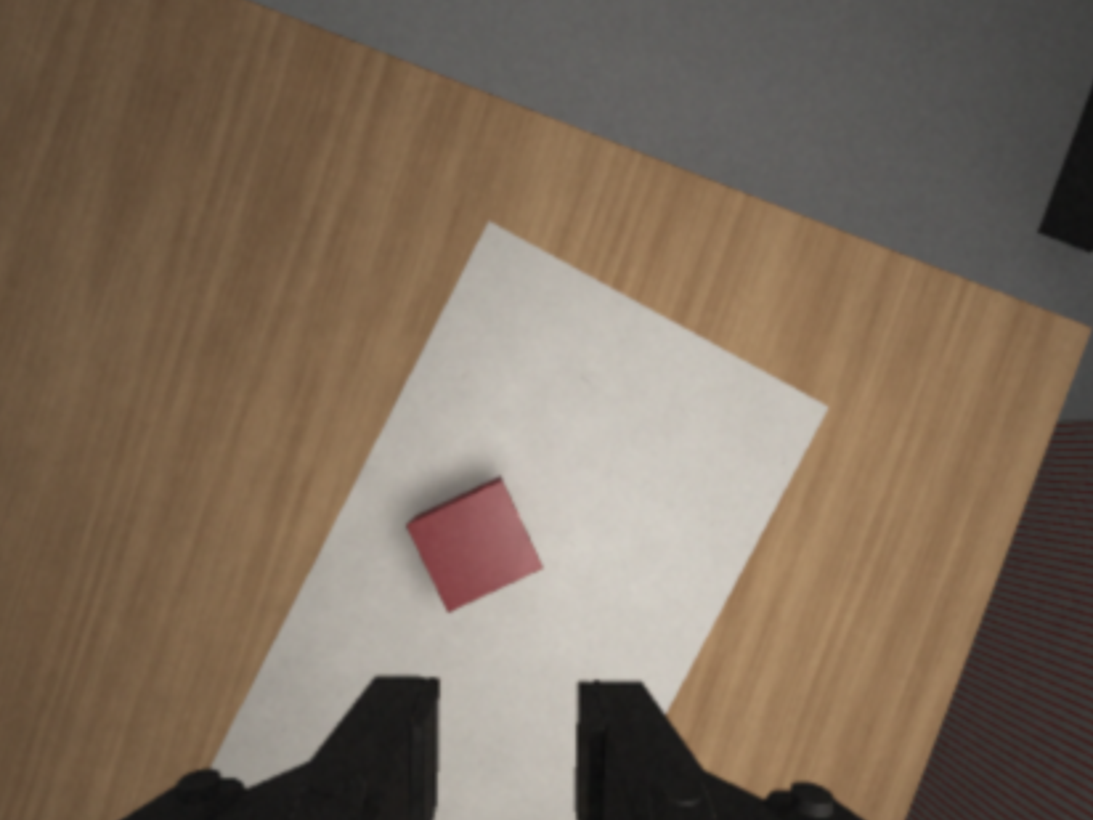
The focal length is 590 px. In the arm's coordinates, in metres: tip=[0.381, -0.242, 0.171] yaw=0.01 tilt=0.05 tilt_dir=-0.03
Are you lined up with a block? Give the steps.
Block: at (473, 545)
Going straight down, the gripper lands at: (494, 543)
Error right in the picture ≈ -0.011 m
Error up in the picture ≈ -0.001 m
Picture right, in the arm's axes = (cos(yaw), sin(yaw)) = (cos(0.01), sin(0.01)) = (1.000, 0.010)
Picture up, in the arm's axes = (-sin(yaw), cos(yaw)) = (-0.010, 1.000)
Move = error right × picture right + error up × picture up = -0.011 × (1.000, 0.010) + (-0.001) × (-0.010, 1.000) = (-0.011, -0.001) m
New position = tip + move = (0.381, -0.242) + (-0.011, -0.001) = (0.370, -0.243) m
Distance to move = √((-0.011)² + (-0.001)²) = 0.011 m
Lined up (within 0.02 m)? 0.011 < 0.02, so yes
